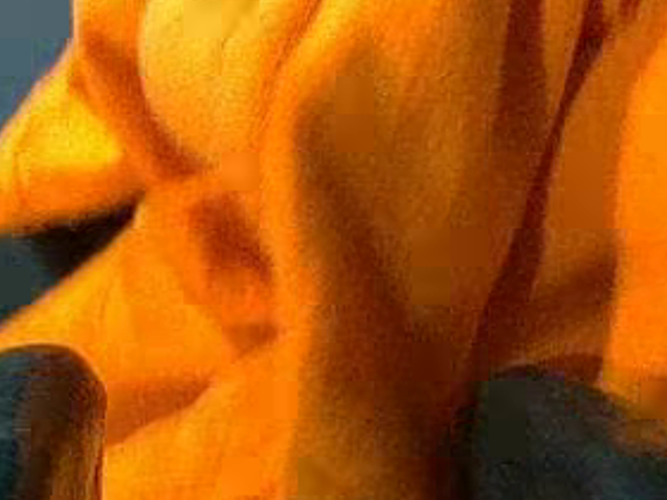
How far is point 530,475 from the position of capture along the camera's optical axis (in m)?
0.09

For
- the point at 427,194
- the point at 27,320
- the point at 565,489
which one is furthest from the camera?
the point at 27,320

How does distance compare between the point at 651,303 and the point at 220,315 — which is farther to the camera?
the point at 220,315

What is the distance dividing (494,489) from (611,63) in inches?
1.95

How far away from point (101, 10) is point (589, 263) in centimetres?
9.7

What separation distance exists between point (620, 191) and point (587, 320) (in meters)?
0.01

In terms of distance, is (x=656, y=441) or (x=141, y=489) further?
(x=141, y=489)

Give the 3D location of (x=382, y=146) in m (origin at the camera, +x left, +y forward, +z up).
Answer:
(-0.005, 0.098, 0.010)

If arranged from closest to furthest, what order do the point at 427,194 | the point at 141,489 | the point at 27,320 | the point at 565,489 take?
the point at 565,489, the point at 427,194, the point at 141,489, the point at 27,320

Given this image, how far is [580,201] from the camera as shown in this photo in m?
0.11

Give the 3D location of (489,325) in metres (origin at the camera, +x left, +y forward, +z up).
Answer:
(-0.017, 0.108, -0.009)

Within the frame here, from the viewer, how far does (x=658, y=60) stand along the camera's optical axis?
11.1 centimetres

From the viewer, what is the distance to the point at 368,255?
0.10 metres

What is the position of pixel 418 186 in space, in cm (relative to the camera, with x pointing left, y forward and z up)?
(-0.8, 9.9, 0.6)

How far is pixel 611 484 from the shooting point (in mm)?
75

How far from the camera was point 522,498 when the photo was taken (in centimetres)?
8.7

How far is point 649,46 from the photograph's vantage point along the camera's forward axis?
0.11 metres

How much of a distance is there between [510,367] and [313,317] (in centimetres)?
2.5

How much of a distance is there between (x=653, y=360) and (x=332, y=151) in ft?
0.13

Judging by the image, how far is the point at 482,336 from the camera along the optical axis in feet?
0.35

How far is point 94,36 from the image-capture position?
0.17m

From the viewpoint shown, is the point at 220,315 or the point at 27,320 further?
the point at 27,320

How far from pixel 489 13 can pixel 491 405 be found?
40mm
